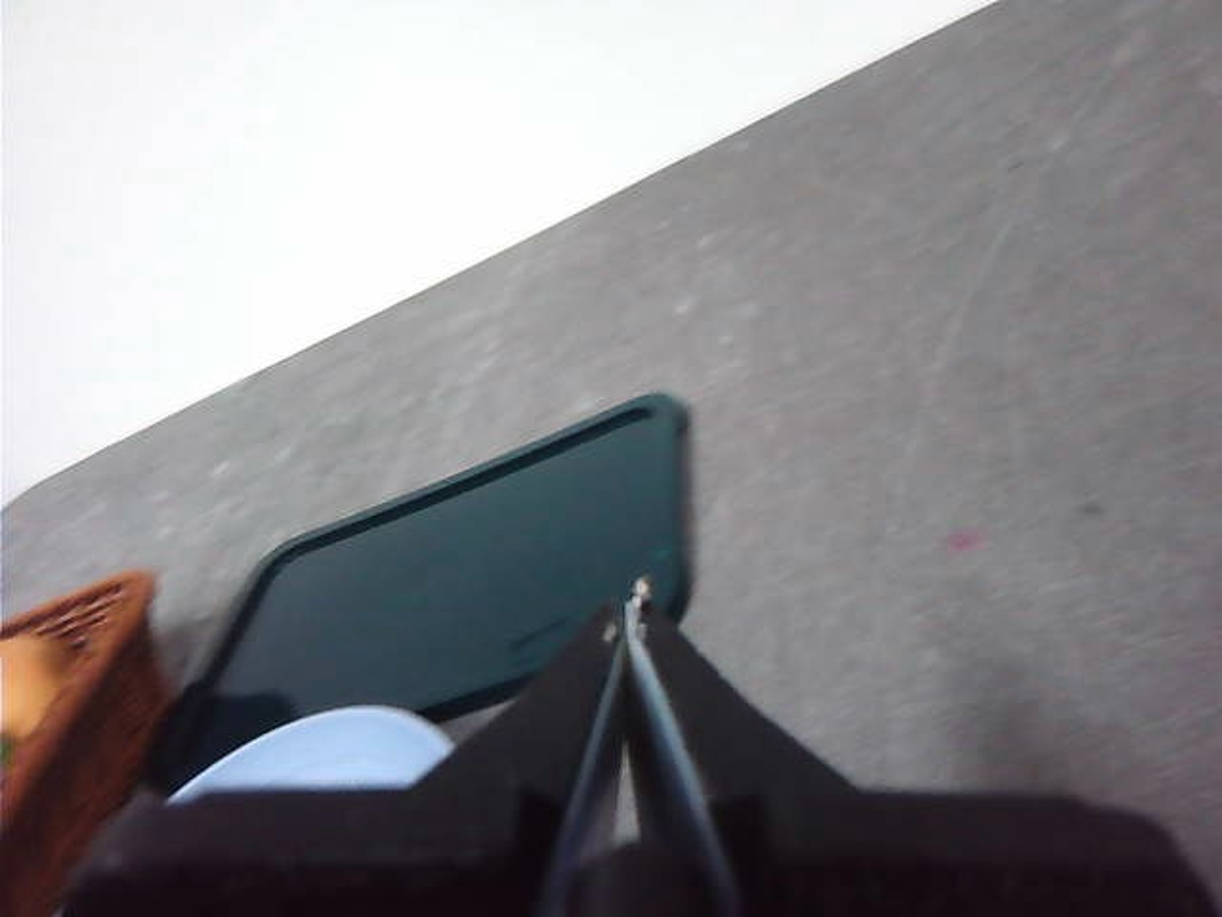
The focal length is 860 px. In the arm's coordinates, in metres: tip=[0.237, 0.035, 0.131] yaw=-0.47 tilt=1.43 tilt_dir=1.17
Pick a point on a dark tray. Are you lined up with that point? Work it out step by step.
Dark tray: pixel (461, 583)
Where the gripper would land if it went straight down: below the image
Offset right in the image ~ -0.131 m
Offset up in the image ~ 0.206 m
Image right, in the arm's axes = (cos(yaw), sin(yaw)) = (cos(-0.47), sin(-0.47)) = (0.892, -0.453)
Image up, in the arm's axes = (-sin(yaw), cos(yaw)) = (0.453, 0.892)
Move = offset right * image right + offset up * image up = -0.131 * (0.892, -0.453) + 0.206 * (0.453, 0.892) = (-0.024, 0.243) m
Goal = tip + move = (0.237, 0.035) + (-0.024, 0.243) = (0.213, 0.278) m
Length of the move = sqrt((-0.024)**2 + 0.243**2) = 0.244 m
Lined up (within 0.02 m)? 0.244 >= 0.02, so no
